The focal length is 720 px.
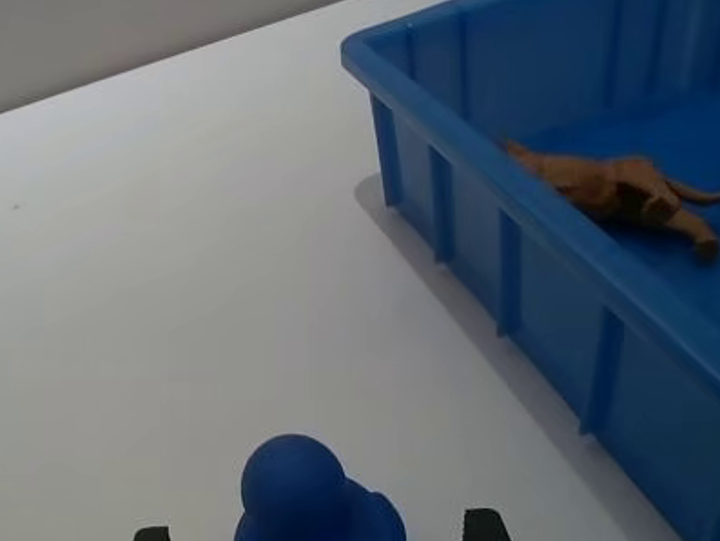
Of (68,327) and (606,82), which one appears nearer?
(68,327)

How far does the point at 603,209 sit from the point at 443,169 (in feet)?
0.21

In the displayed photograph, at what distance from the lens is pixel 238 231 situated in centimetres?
31.3

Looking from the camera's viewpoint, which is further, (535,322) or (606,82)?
(606,82)

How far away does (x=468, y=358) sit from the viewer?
243 millimetres

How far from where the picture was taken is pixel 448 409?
22.8 cm

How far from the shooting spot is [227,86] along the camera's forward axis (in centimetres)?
41.9

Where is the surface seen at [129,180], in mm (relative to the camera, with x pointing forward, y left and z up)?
(352, 116, 45)

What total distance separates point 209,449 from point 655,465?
12.8 cm

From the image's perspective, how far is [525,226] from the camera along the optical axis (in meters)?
0.18

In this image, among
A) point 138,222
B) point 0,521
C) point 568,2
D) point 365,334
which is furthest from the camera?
point 138,222

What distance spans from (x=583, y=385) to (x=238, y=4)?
0.39 meters

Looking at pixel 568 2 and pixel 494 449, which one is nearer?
pixel 494 449

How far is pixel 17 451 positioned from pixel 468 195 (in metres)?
0.17

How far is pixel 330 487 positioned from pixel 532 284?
0.310 ft

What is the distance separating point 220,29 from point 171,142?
0.16 meters

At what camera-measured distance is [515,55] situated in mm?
305

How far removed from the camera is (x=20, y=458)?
22.6 centimetres

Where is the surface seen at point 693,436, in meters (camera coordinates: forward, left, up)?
(0.162, -0.072, -0.036)

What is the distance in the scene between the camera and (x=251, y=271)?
29.2cm

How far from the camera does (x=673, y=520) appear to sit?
0.19 m

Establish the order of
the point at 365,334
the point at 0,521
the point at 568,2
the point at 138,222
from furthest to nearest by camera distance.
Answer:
1. the point at 138,222
2. the point at 568,2
3. the point at 365,334
4. the point at 0,521

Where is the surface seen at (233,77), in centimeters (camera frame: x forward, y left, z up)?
(42.6, 7.6, 11.5)
